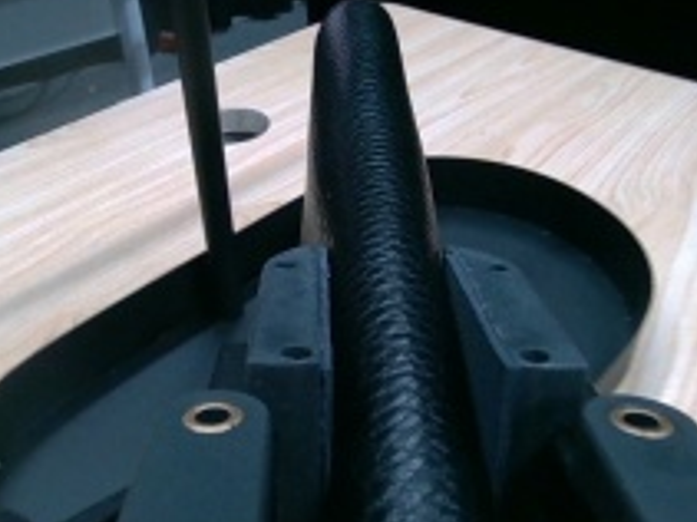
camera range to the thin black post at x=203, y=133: 258 mm
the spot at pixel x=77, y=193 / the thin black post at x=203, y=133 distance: 171 mm
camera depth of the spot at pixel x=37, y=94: 1913 mm
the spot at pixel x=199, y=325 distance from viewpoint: 305 mm
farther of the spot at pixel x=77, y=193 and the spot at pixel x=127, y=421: The spot at pixel x=77, y=193
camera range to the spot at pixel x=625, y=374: 287 mm
